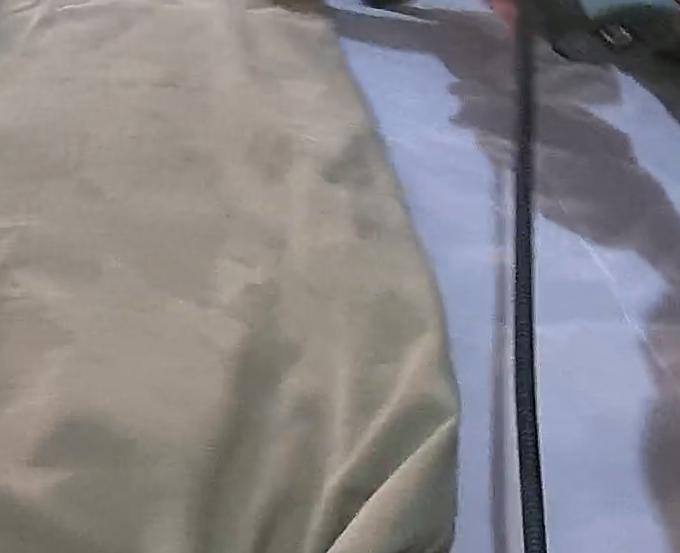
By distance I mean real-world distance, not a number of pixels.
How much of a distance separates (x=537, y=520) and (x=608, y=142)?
0.220m

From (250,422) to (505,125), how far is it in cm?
19.9

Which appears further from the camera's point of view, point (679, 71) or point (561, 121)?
point (679, 71)

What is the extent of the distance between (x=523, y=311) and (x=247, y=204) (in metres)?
0.099

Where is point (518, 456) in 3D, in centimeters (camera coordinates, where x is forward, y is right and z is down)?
(19.7, 5.0, 5.0)

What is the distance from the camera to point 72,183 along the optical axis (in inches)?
9.34

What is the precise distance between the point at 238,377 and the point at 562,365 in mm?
103

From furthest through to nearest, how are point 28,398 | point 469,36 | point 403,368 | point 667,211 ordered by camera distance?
point 469,36, point 667,211, point 403,368, point 28,398

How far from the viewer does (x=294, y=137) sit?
27.9cm

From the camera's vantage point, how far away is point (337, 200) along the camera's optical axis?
256 mm

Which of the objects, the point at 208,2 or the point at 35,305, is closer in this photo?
the point at 35,305

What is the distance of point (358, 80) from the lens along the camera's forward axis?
32.2 centimetres

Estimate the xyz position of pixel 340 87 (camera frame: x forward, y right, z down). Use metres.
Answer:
(0.314, 0.000, -0.084)

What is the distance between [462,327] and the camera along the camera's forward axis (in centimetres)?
22.7

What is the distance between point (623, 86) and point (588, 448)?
0.850ft

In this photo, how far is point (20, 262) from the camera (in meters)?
0.207

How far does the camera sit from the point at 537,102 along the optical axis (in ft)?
1.135

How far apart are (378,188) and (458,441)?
105 millimetres

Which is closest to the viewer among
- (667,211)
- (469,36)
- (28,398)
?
(28,398)

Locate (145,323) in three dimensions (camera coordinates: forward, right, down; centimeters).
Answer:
(20.1, -5.5, 1.2)

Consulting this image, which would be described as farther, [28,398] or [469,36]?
[469,36]

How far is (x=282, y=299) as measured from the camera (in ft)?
0.716

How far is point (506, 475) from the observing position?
19.1 cm
